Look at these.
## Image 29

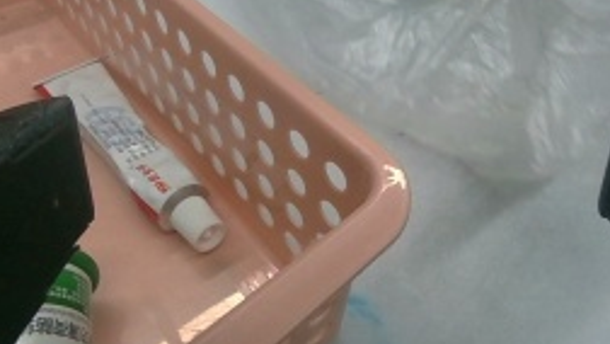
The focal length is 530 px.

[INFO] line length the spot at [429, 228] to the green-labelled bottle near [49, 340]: 13.8 centimeters.
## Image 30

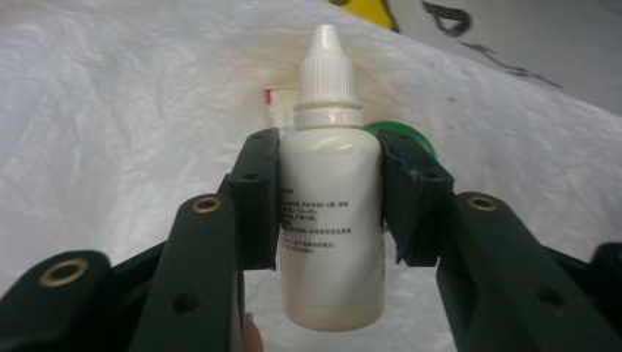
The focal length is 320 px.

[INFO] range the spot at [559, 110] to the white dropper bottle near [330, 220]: 23.3 centimeters.
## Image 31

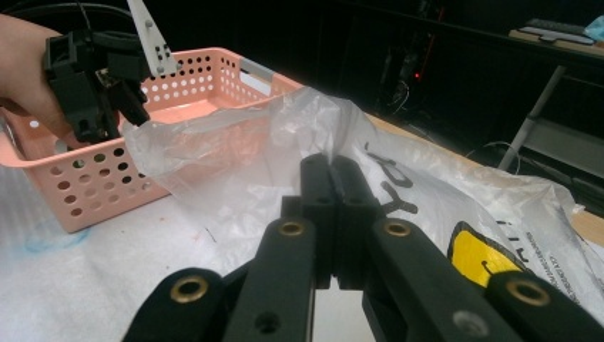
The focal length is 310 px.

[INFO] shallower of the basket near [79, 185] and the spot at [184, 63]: The basket near [79, 185].
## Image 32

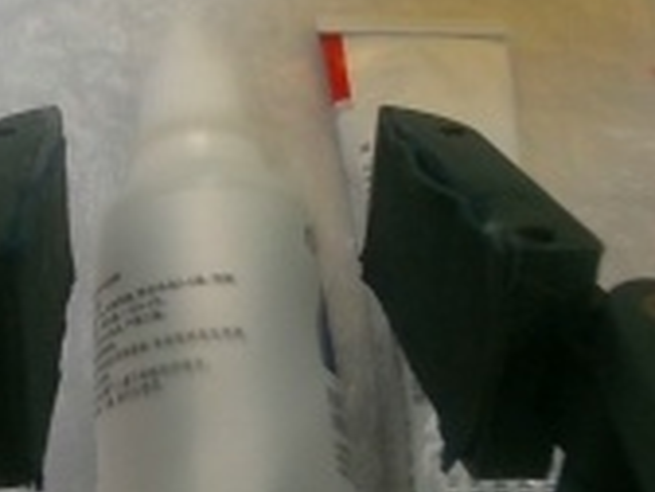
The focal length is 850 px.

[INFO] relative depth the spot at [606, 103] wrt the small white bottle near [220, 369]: 7.7 centimeters.
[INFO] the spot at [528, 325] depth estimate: 7.7 centimeters.
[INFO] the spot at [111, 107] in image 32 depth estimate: 14.5 centimeters.
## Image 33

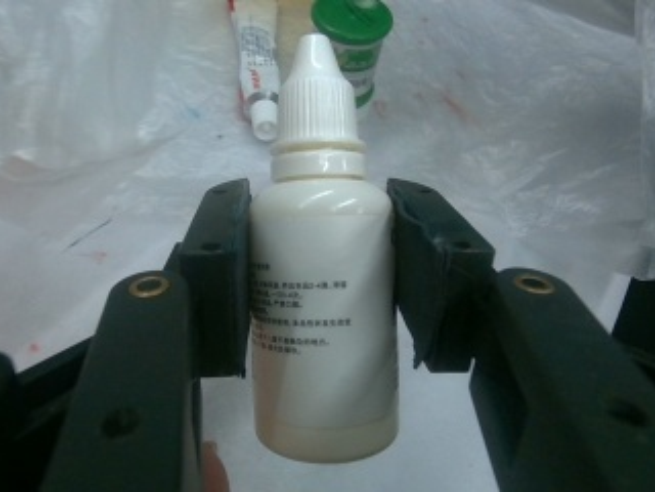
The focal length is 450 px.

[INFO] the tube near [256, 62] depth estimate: 24.1 centimeters.
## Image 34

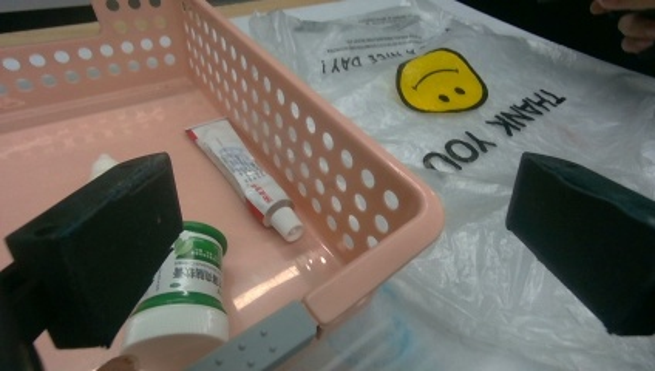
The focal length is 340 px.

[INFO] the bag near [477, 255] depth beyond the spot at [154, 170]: 13.7 centimeters.
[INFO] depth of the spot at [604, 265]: 6.3 centimeters.
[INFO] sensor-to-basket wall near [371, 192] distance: 15.2 centimeters.
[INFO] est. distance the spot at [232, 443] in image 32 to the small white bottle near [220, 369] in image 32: 0.7 centimeters.
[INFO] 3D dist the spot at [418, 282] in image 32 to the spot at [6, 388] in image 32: 4.3 centimeters.
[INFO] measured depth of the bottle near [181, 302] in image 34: 13.5 centimeters.
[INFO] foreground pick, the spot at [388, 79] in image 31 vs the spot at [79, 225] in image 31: The spot at [79, 225] in image 31.
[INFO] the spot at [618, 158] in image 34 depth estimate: 29.9 centimeters.
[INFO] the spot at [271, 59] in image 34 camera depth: 19.0 centimeters.
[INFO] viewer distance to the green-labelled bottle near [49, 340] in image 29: 14.5 centimeters.
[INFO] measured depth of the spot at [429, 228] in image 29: 21.1 centimeters.
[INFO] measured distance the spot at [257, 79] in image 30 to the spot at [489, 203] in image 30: 19.5 centimeters.
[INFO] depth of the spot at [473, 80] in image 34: 36.8 centimeters.
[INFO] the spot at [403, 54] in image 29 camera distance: 28.2 centimeters.
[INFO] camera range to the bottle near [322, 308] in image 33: 8.0 centimeters.
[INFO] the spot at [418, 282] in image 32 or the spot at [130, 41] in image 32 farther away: The spot at [130, 41] in image 32.
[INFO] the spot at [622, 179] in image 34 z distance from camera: 27.8 centimeters.
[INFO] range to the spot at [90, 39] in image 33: 25.1 centimeters.
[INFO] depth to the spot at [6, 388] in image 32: 7.3 centimeters.
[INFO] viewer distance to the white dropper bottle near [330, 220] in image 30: 8.9 centimeters.
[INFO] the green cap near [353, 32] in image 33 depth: 20.6 centimeters.
